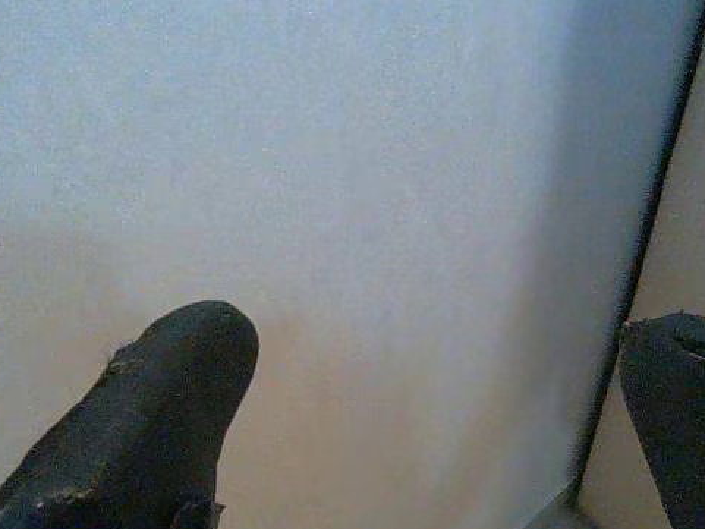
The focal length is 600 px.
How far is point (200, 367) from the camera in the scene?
0.268ft

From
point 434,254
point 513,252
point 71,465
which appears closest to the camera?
point 71,465

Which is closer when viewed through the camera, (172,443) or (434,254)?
(172,443)

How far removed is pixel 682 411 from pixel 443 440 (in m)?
0.38

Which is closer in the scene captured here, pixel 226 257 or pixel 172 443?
pixel 172 443

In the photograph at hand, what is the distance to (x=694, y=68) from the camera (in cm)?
37.0

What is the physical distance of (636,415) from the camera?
95 millimetres

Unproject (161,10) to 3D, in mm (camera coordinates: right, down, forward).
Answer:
(-50, -66, 163)

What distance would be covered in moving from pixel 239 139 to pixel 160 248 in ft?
0.14

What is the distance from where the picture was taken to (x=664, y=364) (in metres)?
0.09

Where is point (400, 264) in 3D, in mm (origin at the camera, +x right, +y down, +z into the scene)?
(23, 0, 291)

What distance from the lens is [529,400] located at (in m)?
0.51

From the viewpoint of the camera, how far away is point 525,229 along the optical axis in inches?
13.95

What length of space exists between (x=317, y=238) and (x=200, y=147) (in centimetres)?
6.9

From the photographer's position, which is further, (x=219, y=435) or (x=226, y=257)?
(x=226, y=257)

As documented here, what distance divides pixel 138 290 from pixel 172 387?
0.13 meters

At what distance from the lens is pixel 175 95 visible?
0.17m

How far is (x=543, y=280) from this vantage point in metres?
0.40

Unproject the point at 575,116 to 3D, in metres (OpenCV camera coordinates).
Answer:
(0.119, -0.079, 0.321)

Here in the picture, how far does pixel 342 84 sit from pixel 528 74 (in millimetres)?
111

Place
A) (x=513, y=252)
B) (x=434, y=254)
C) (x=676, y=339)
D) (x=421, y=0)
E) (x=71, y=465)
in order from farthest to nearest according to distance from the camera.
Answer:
(x=513, y=252), (x=434, y=254), (x=421, y=0), (x=676, y=339), (x=71, y=465)

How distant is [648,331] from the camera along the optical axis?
9.2cm

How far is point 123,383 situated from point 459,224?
0.821 ft
